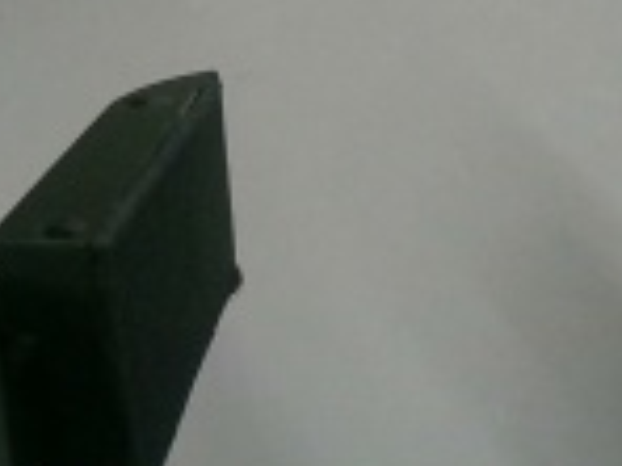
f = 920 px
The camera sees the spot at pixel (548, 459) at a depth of 13.5 cm.
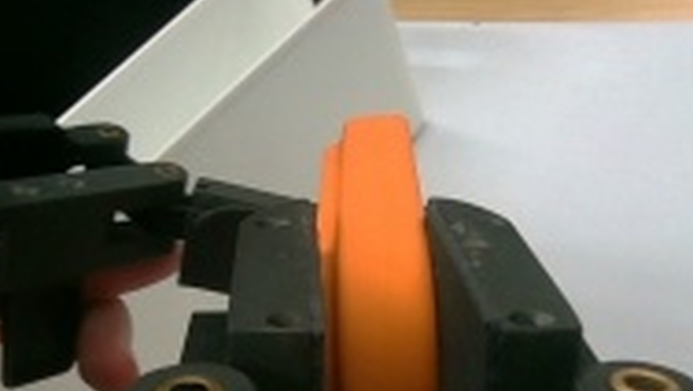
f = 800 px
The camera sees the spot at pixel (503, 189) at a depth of 36.7 cm.
